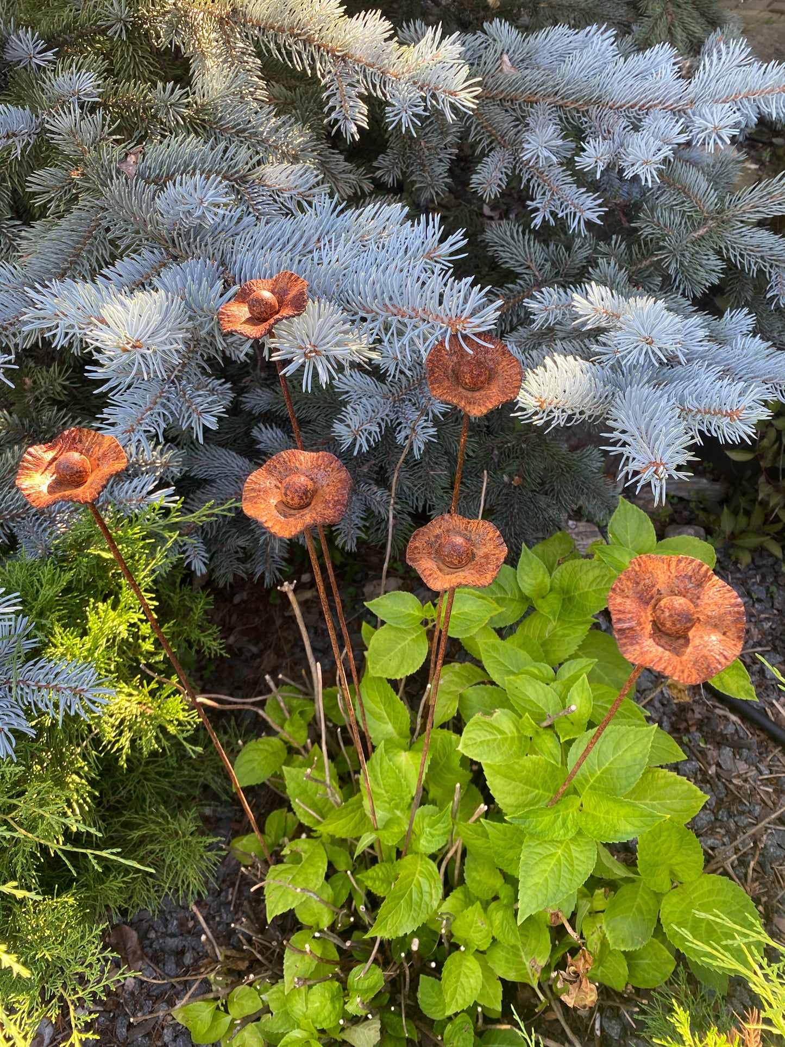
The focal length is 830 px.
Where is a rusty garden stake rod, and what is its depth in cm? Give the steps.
Location: (442, 650)
Edge pixels: (404, 854), (467, 415)
Size in the image = √((467 − 404)² + (854 − 415)²) = 443 px
Actual size ≈ 37.6 cm
Depth = focal length × actual size ÷ size in the image = 830 × 37.6 ÷ 443 = 70.4 cm
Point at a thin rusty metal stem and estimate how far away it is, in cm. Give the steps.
Location: (328, 612)
Edge pixels: (278, 360), (376, 825)
Size in the image = √((376 − 278)² + (825 − 360)²) = 475 px
Actual size ≈ 38.0 cm
Depth = focal length × actual size ÷ size in the image = 830 × 38.0 ÷ 475 = 66.4 cm
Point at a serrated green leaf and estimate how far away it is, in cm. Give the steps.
Location: (713, 922)
Edge pixels: (669, 892), (759, 956)
Size in the image = √((759 − 669)² + (956 − 892)²) = 110 px
Actual size ≈ 10.2 cm
Depth = focal length × actual size ÷ size in the image = 830 × 10.2 ÷ 110 = 77.0 cm
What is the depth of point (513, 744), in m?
0.783
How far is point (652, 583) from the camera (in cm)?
53.0
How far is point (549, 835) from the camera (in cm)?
71.7
